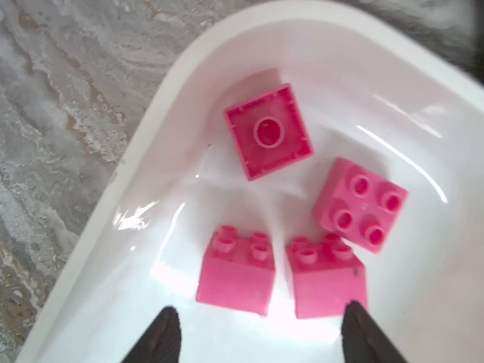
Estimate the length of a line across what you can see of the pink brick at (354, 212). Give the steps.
Physical size ≈ 3.1 cm
Edges: (342, 237), (374, 173)
Size in the image = √((374 - 342)² + (237 - 173)²) = 72 px
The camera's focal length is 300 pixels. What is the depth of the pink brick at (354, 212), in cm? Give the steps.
Distance = focal length · physical size / size in the image = 300 · 3.1 / 72 = 12.9 cm
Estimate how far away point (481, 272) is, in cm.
14.2
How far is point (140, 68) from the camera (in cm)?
15.4
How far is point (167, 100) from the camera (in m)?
0.090
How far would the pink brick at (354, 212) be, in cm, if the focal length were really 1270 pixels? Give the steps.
Distance = focal length · physical size / size in the image = 1270 · 3.1 / 72 = 54.7 cm
